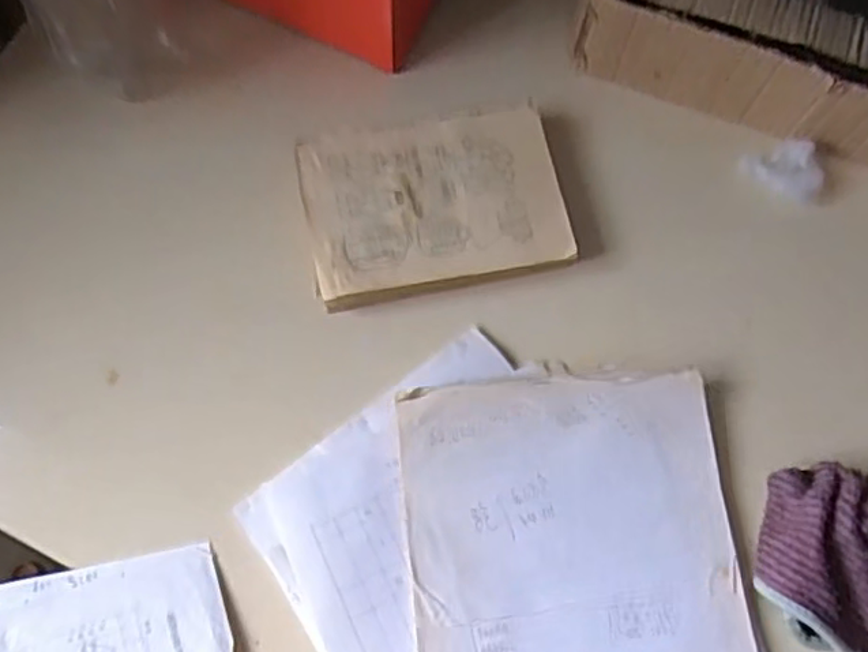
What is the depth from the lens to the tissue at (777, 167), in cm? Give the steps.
Edge pixels: (741, 168), (823, 168)
Physical size across the line of sight ~ 6.1 cm
Apparent size = 823 - 741 = 82 px
Focal length ~ 770 px
Distance from the camera = focal length * physical size / apparent size = 770 * 6.1 / 82 = 57.3 cm
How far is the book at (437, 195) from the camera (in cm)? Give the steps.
Edge pixels: (307, 228), (558, 175)
Physical size across the line of sight ~ 18.8 cm
Apparent size = sqrt((558 - 307)**2 + (228 - 175)**2) = 257 px
Distance from the camera = focal length * physical size / apparent size = 770 * 18.8 / 257 = 56.3 cm
